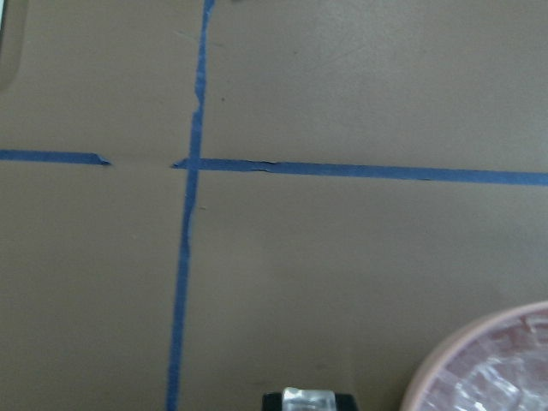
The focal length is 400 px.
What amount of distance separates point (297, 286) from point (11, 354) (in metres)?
0.249

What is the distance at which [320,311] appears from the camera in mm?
314

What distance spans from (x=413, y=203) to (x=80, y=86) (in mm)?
309

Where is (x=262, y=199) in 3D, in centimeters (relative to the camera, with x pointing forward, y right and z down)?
(33.0, -1.1, -0.4)

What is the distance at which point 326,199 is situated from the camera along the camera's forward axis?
12.80 inches

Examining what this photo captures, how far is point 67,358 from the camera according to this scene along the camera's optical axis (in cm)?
32.8

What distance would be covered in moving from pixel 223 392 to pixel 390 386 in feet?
0.426

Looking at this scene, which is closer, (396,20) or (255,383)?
(255,383)

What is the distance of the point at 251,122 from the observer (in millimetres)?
339

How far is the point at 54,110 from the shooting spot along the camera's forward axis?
358 mm

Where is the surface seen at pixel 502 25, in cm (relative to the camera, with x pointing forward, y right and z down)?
(32.9, 19.0, -15.0)

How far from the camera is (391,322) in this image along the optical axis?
30.7cm

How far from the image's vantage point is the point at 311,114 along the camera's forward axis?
1.099 ft

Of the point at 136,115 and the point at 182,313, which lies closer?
the point at 182,313

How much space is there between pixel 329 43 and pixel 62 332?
334mm

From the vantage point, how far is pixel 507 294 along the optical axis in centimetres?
30.1

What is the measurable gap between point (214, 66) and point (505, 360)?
0.313m

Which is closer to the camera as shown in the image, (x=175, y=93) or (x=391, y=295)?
(x=391, y=295)

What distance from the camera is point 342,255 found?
318 millimetres

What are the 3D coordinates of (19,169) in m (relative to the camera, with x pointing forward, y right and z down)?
(0.354, -0.229, -0.031)

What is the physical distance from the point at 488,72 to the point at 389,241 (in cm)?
16.2
